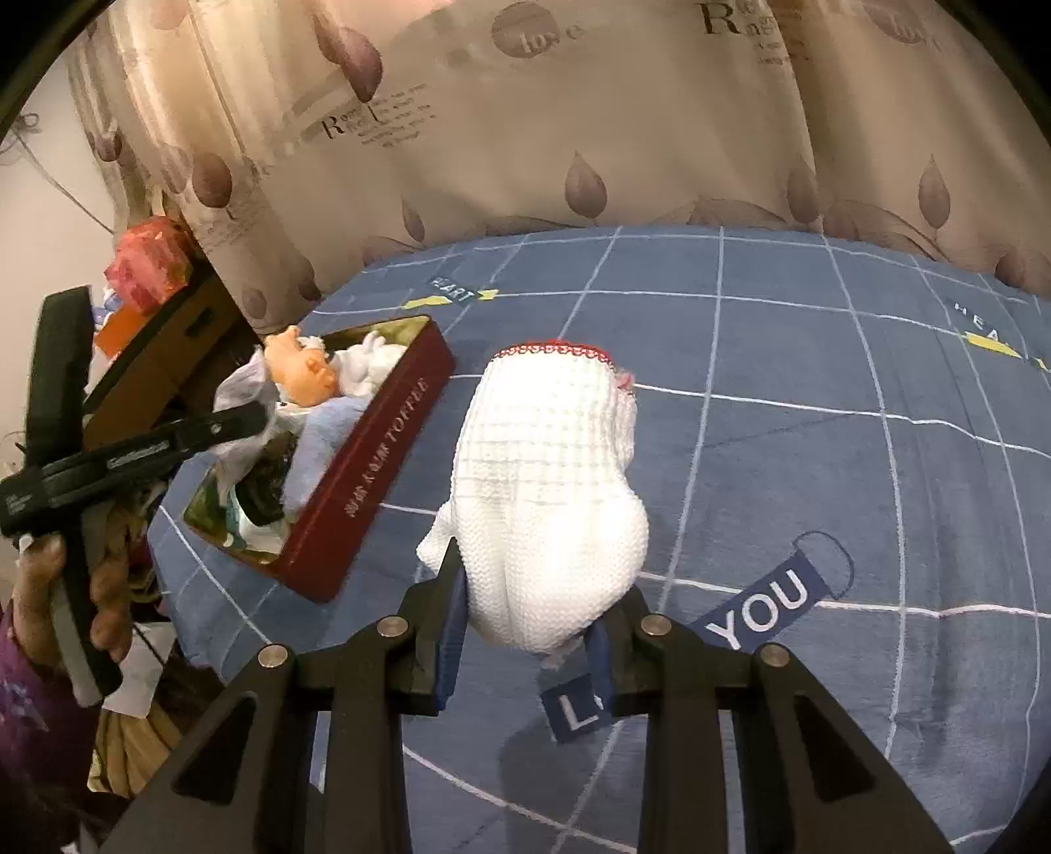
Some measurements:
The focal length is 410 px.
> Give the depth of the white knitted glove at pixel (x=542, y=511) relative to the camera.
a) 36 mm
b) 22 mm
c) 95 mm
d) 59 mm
c
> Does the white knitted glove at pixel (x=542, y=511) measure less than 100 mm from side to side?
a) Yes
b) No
a
